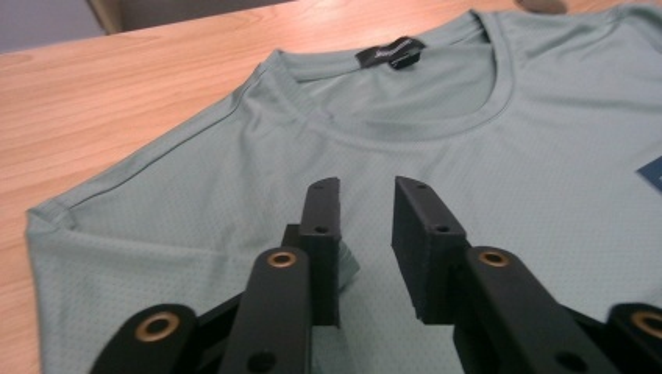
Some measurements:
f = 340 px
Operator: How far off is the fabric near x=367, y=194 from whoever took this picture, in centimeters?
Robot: ~17.8 cm
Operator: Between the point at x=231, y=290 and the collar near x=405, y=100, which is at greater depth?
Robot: the collar near x=405, y=100
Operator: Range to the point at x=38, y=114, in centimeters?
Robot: ~20.4 cm
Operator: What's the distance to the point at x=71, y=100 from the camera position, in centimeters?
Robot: ~21.2 cm
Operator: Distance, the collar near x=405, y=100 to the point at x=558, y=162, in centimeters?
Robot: ~9.8 cm
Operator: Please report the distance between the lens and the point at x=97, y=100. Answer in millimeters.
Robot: ~213 mm
